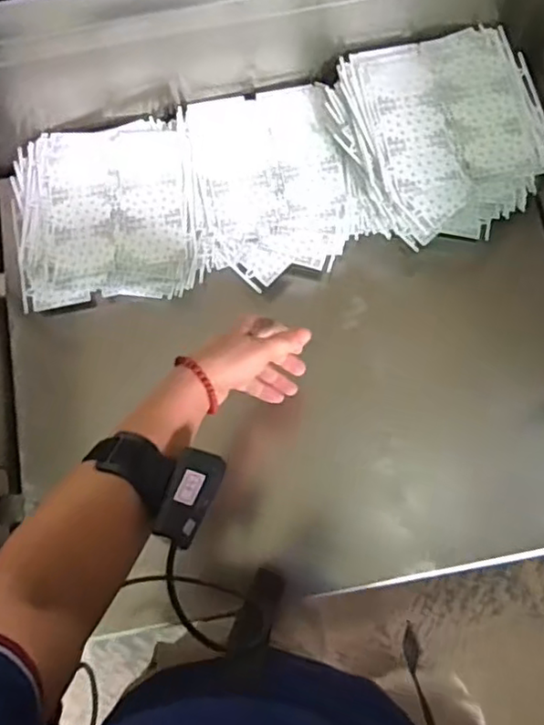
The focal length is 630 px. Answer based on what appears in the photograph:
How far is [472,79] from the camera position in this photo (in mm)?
701

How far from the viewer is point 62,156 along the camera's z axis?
0.77 metres

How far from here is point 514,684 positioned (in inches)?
47.54

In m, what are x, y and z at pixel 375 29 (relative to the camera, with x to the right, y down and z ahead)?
(0.120, -0.385, 0.709)

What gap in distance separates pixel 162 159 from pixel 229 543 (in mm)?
561

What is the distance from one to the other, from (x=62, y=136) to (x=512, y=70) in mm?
541

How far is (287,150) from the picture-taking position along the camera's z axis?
0.74m

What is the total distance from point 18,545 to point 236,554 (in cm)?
57.8

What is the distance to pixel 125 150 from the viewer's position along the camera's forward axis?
2.510 feet

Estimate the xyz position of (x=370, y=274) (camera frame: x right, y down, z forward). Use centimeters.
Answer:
(12.9, -11.7, 81.0)

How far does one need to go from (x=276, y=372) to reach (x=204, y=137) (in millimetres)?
332

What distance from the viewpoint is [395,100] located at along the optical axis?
27.46 inches

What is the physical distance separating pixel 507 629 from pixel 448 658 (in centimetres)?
13.0

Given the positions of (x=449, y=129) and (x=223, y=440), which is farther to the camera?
(x=223, y=440)

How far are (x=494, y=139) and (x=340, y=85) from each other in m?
0.19

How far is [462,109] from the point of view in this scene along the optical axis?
0.69 meters

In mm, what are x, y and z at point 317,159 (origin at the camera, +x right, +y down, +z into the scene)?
(55, -244, 737)

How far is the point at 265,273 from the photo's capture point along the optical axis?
753 millimetres

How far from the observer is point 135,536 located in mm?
462
